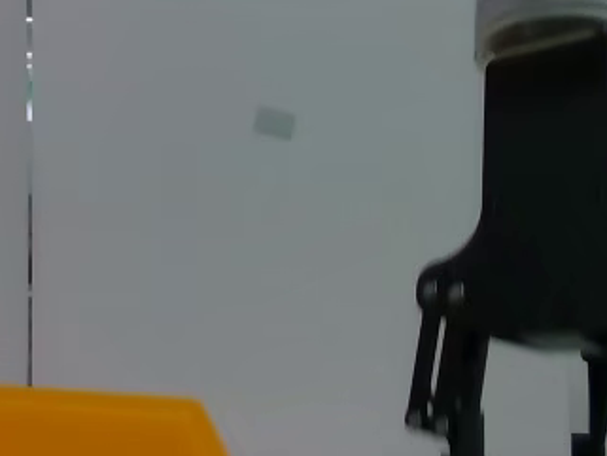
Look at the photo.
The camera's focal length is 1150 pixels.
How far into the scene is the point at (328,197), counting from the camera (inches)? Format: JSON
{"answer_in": 32.8}
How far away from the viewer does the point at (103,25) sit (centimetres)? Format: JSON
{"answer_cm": 87.0}
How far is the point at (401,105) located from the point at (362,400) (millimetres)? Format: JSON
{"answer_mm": 213}
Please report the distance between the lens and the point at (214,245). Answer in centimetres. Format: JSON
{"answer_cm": 85.7}
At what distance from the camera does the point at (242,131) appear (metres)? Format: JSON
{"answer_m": 0.846}
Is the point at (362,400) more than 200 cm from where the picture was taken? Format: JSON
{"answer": false}
